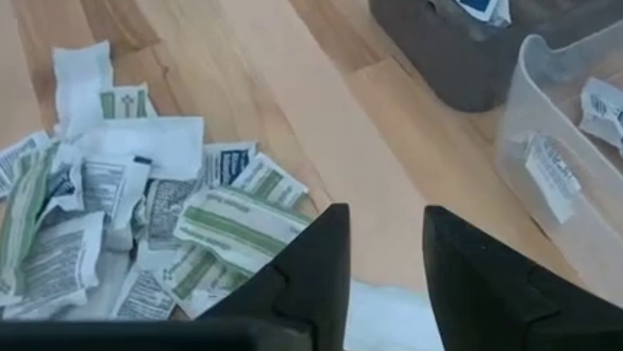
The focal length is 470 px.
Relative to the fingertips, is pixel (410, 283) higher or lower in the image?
lower
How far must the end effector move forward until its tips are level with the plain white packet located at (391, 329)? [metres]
0.077 metres
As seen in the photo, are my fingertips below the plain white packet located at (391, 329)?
no
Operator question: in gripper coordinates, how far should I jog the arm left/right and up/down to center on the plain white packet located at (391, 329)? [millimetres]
right 12 millimetres / down 102 millimetres
